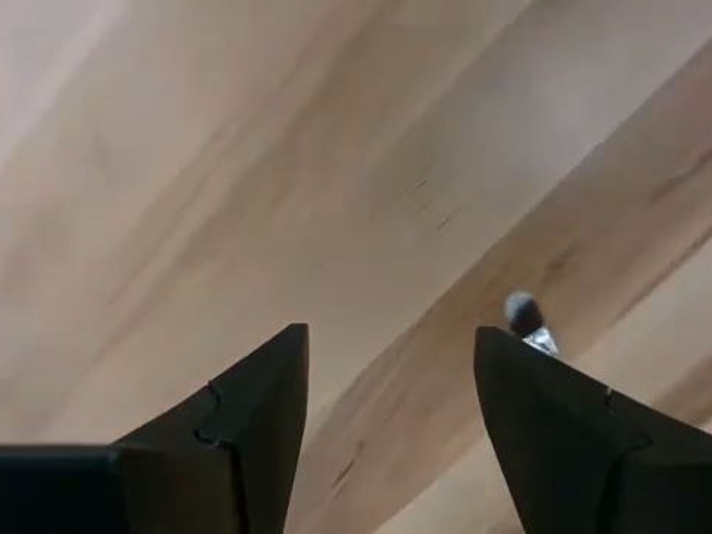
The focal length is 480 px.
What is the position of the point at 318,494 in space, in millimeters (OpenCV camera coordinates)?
(-13, 79, 165)

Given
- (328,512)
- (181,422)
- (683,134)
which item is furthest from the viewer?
(328,512)

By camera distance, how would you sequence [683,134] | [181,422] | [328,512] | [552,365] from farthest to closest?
[328,512], [683,134], [552,365], [181,422]

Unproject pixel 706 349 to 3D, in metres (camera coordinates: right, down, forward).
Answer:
(0.111, 0.026, 0.152)

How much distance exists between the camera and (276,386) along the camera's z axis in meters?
0.075

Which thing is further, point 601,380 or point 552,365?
point 601,380

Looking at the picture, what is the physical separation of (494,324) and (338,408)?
5.8 cm

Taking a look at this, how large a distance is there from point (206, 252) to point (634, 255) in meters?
0.135

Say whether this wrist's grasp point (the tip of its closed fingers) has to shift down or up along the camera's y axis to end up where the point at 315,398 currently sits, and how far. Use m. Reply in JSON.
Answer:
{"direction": "down", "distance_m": 0.024}

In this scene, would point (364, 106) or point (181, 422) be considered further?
point (364, 106)

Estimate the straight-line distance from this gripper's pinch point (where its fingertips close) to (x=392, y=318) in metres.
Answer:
0.047

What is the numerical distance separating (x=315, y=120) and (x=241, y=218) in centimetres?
3.9

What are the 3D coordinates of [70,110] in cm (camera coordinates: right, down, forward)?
(-9.3, -5.1, 15.3)

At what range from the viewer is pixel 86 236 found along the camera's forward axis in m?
0.158

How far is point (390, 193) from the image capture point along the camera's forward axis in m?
0.151

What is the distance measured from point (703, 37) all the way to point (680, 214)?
0.051 metres

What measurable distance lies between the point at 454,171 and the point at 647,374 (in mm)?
90

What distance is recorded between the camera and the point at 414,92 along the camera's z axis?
14.7 cm

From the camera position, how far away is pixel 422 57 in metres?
0.146

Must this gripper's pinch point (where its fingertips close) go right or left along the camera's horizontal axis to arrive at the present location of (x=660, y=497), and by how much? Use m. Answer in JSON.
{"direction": "right", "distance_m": 0.024}

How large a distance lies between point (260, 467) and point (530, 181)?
11.9 centimetres

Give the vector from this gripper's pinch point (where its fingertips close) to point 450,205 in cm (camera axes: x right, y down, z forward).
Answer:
(2.2, -3.9, 4.1)

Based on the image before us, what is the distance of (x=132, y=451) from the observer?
3.5cm

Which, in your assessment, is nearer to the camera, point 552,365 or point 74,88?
point 552,365

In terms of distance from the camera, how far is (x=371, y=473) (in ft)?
0.536

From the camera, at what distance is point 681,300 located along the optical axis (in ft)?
0.495

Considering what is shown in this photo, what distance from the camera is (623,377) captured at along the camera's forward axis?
155 millimetres
